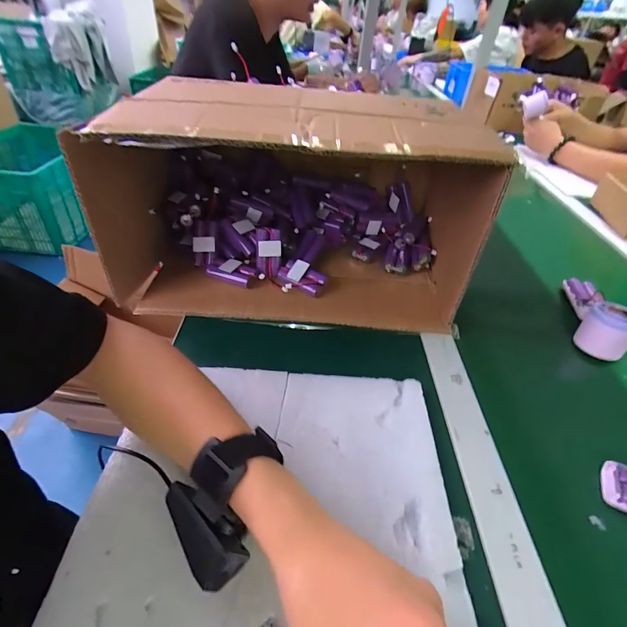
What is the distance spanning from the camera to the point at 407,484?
31.1 centimetres

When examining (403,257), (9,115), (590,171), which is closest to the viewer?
(403,257)

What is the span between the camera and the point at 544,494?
429 millimetres

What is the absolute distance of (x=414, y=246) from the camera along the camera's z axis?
0.560 m

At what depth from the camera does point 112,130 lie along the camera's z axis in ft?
1.051

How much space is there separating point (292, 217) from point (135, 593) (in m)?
0.477

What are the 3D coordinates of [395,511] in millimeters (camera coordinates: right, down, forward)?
(66, 158, 293)

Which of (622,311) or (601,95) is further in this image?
(601,95)

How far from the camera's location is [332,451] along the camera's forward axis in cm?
32.6

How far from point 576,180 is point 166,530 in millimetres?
1246

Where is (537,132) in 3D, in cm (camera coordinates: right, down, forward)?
(68.5, -55.2, 111.9)

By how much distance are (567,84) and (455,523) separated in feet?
6.322

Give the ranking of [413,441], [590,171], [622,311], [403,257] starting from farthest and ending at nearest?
[590,171] → [403,257] → [622,311] → [413,441]

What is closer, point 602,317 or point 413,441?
point 413,441

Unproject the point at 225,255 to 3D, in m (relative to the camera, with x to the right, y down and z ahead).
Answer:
(-0.128, -0.085, 0.532)

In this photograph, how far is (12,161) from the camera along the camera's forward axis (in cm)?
177.4

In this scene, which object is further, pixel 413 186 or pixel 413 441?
pixel 413 186

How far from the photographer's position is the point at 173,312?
45.9cm

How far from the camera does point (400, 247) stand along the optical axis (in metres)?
0.579

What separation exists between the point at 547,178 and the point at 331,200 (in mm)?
818

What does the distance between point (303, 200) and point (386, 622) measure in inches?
21.10

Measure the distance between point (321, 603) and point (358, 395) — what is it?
0.665 ft

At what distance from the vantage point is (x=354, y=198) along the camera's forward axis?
1.904ft
